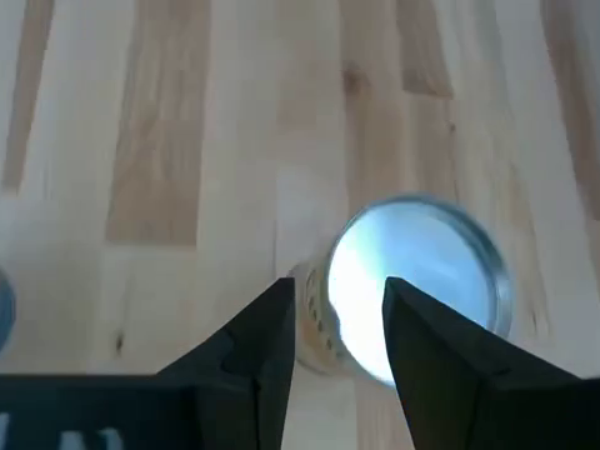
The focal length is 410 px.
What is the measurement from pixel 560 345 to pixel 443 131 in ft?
0.516

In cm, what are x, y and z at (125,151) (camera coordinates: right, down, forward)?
(-9.8, -4.1, 22.8)

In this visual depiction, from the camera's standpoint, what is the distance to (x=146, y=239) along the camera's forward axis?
0.715 ft

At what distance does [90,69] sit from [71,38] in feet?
0.078

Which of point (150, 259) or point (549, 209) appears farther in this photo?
point (549, 209)

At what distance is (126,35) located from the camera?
24.8cm

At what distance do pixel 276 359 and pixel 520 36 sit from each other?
0.351m

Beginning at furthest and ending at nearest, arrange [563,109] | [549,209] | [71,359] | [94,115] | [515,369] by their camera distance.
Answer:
[563,109] > [549,209] > [94,115] > [71,359] > [515,369]

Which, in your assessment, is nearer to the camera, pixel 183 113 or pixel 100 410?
pixel 100 410

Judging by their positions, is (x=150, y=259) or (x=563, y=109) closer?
(x=150, y=259)

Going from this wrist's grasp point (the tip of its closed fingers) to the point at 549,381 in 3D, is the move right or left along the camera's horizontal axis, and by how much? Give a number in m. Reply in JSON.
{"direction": "right", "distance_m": 0.023}

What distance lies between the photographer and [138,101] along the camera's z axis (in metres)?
0.238

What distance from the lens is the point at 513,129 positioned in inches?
11.52

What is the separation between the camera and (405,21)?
29.9 centimetres

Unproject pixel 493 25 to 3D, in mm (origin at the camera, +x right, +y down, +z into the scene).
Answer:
(152, -157, 317)

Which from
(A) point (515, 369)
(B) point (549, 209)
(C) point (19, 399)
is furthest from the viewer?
(B) point (549, 209)

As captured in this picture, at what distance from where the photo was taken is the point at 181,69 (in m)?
0.249

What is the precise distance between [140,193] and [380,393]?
17.2 centimetres

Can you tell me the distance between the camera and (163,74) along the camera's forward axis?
0.246 meters

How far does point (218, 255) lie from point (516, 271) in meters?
0.190

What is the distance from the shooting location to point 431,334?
0.247ft

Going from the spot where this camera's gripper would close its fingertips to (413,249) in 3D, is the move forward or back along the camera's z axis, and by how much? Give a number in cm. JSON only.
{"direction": "forward", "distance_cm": 2.9}

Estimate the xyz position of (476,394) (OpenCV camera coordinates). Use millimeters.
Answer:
(27, 26, 60)

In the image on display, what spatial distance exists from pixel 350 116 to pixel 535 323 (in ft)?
0.580

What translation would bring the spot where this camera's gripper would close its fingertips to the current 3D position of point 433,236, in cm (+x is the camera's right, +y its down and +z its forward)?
(3.5, -1.5, 3.1)

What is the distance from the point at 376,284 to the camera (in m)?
0.132

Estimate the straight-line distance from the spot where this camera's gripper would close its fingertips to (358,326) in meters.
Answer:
0.023
